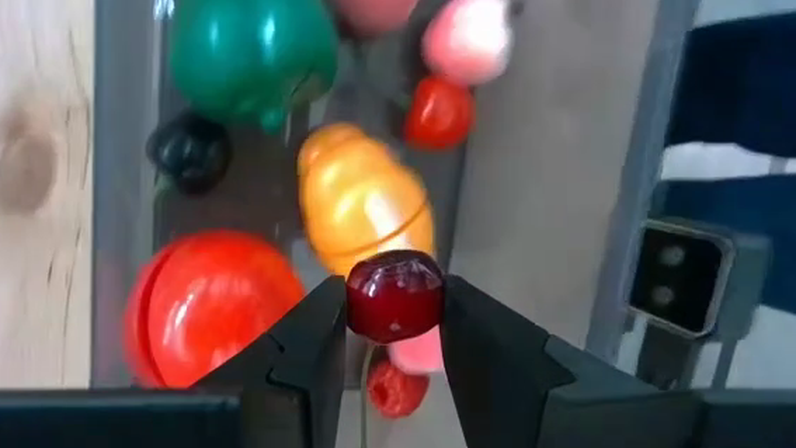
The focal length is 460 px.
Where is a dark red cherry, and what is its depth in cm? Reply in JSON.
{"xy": [395, 297], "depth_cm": 9.8}
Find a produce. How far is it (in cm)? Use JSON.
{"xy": [358, 198], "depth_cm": 14.9}
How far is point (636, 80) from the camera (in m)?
0.216
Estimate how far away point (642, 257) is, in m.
0.206
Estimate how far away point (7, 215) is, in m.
0.151
